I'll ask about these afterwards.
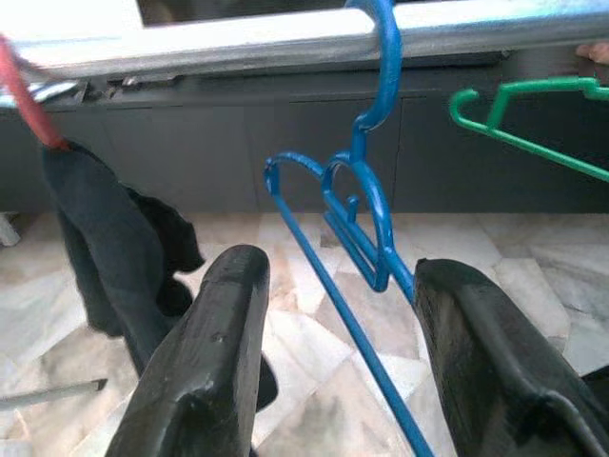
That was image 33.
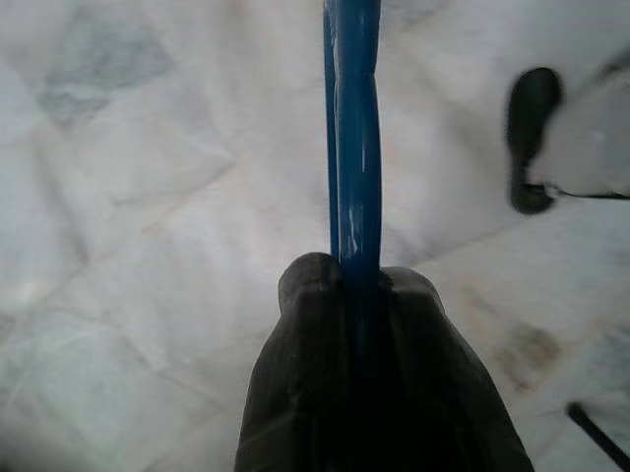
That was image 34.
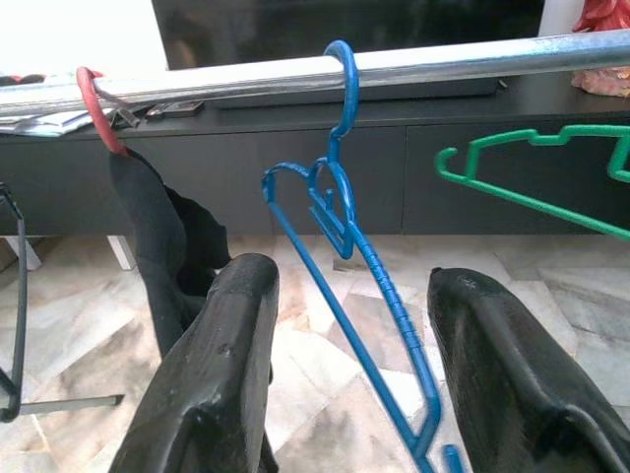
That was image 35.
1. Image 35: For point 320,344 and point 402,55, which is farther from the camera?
point 320,344
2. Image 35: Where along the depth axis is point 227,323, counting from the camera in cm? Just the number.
6.8
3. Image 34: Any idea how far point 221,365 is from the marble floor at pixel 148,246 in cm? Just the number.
26.4
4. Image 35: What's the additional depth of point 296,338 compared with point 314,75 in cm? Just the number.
89.9
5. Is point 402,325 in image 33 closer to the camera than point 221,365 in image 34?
no
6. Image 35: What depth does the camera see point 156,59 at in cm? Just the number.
135.8
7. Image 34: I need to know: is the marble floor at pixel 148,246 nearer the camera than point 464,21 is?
no
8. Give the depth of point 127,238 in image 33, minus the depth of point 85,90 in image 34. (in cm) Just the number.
-45.3
